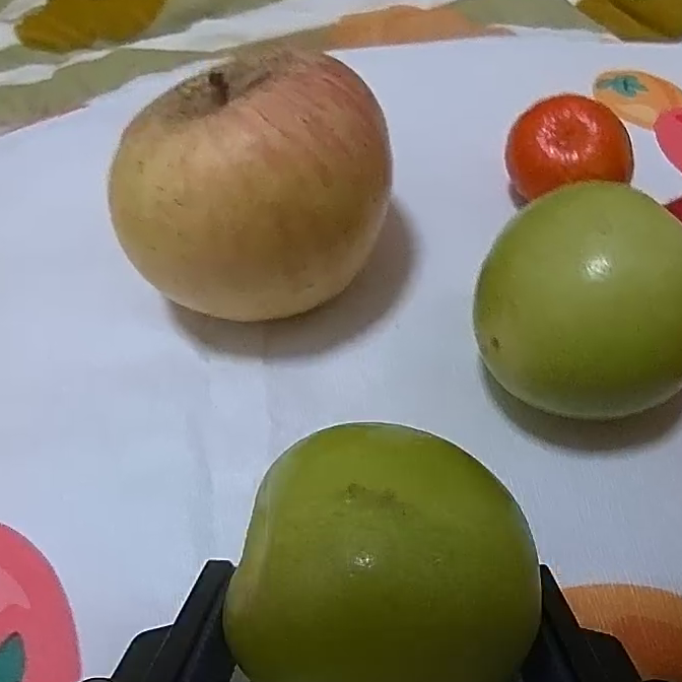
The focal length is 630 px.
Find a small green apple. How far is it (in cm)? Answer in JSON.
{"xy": [383, 577], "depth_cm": 8.1}
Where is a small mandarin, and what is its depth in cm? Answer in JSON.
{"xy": [565, 141], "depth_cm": 16.1}
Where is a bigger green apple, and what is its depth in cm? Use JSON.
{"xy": [596, 298], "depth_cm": 11.6}
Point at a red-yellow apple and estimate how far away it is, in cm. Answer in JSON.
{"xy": [250, 187], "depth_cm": 12.0}
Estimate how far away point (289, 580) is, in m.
0.082
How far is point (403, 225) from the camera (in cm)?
18.3
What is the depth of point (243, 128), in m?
0.118
